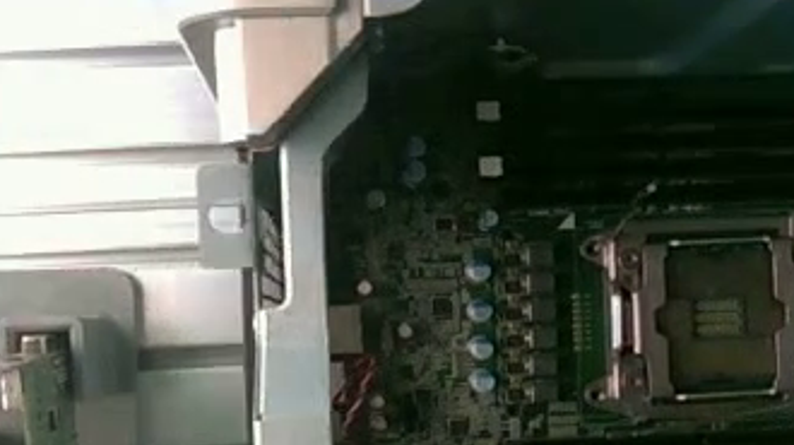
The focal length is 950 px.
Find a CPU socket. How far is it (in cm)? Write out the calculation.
Location: (718, 304)
Opposite edges: (704, 220), (710, 417)
Size in pixels = √((710 - 704)² + (417 - 220)²) = 197 px
Actual size ≈ 7.5 cm
Distance from the camera = focal length · actual size / size in pixels = 950 · 7.5 / 197 = 36.2 cm
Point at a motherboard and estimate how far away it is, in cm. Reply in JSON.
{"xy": [701, 354], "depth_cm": 36.0}
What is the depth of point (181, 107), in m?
0.372
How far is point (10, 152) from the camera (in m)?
0.371
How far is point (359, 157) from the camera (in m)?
0.356
